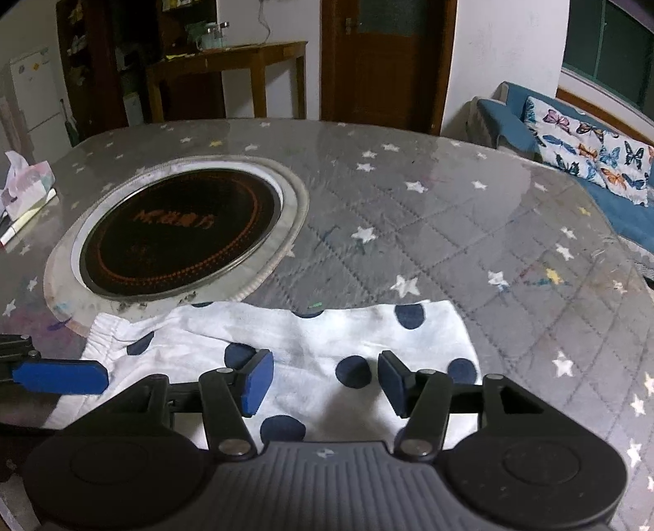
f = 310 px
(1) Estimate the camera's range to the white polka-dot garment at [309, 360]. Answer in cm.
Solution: ~14.6 cm
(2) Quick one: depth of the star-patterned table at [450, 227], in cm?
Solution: ~29.1 cm
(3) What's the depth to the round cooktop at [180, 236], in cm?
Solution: ~28.5 cm
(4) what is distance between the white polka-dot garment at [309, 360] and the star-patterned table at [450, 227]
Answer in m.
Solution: ~0.214 m
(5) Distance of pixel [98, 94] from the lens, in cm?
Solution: ~230.4 cm
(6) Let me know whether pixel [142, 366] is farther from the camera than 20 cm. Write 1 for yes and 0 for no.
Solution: 0
